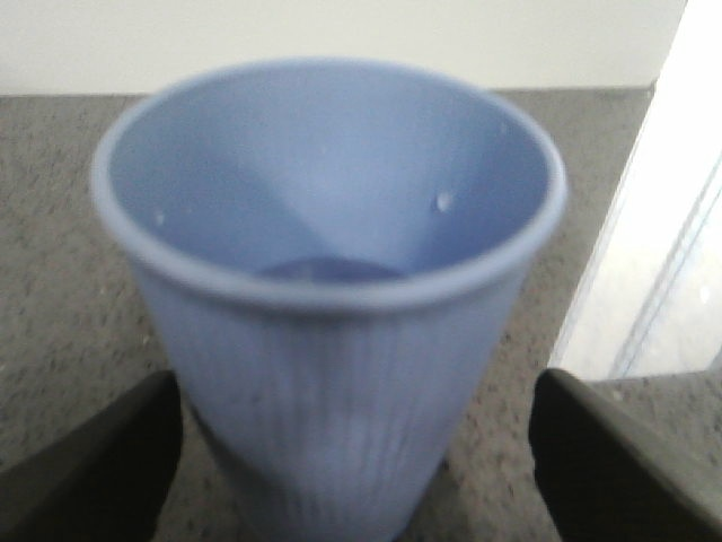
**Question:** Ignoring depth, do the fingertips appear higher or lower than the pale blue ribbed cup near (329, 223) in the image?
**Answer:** lower

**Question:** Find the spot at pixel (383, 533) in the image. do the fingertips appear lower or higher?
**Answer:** higher

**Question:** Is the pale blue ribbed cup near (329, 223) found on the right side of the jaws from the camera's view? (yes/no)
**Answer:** no

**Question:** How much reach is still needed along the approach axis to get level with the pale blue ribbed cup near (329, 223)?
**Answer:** 4.7 centimetres

